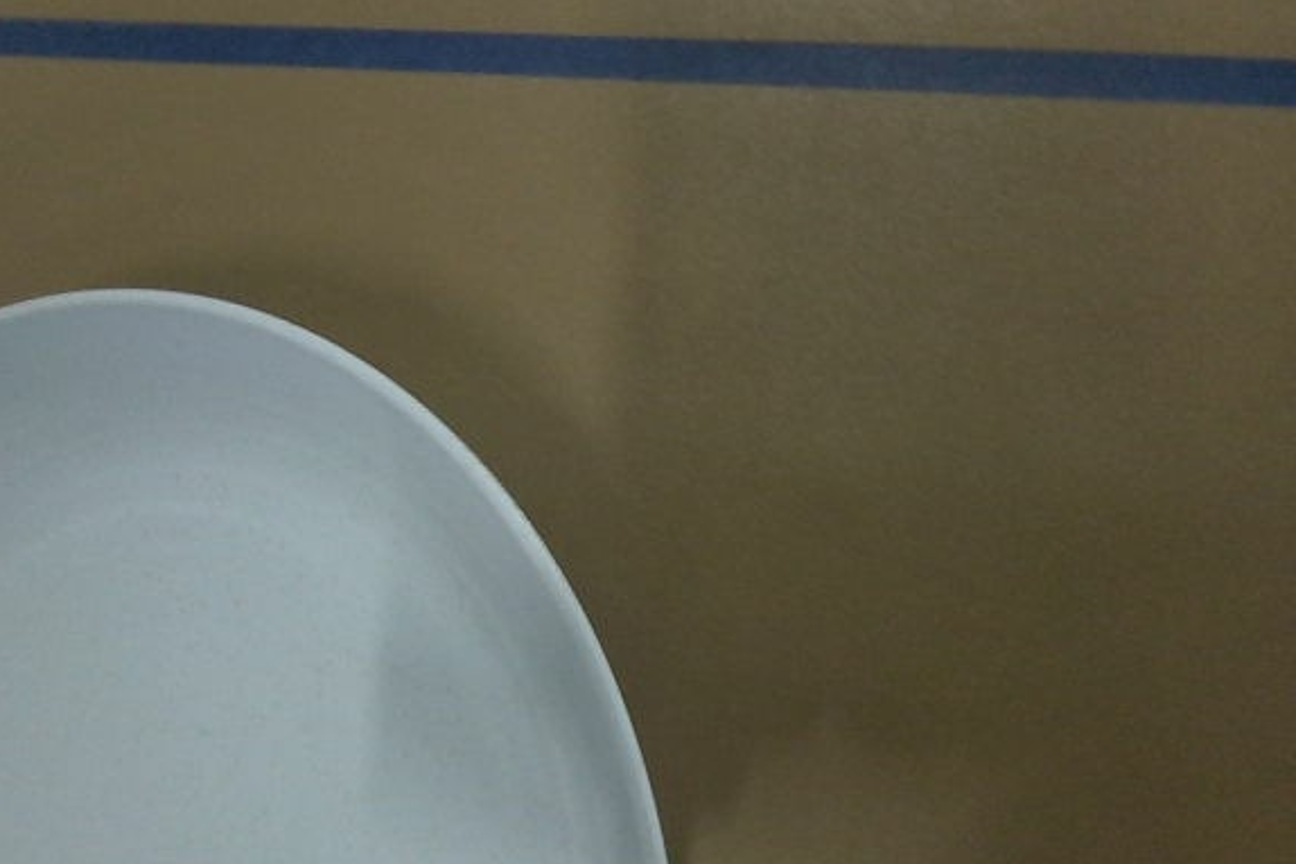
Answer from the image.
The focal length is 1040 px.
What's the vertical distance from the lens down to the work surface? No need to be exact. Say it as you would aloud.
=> Twenty-one centimetres
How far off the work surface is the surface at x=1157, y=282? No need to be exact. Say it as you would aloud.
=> Zero centimetres
